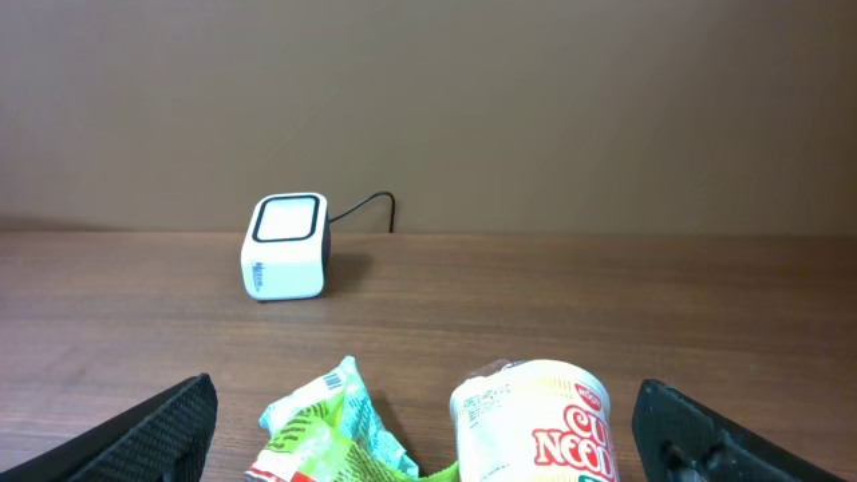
The distance from the camera to the barcode near x=331, y=379 is 31 centimeters.
The off-center distance of the barcode near x=331, y=379 from the gripper centerline is 7 centimeters to the left.
